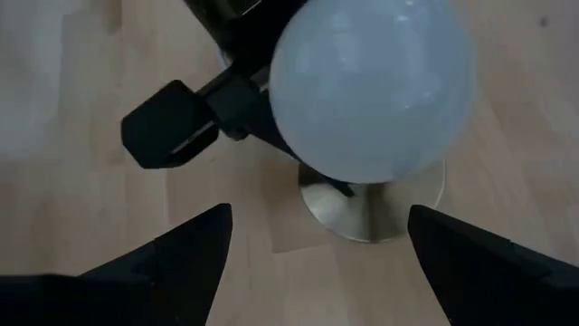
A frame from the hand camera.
To line the tool tip up with the lightbulb at (372, 91), do you move up or down in the image?

up

Side offset from my fingertips to the lightbulb at (372, 91)? No need to be exact.

right: 13 mm

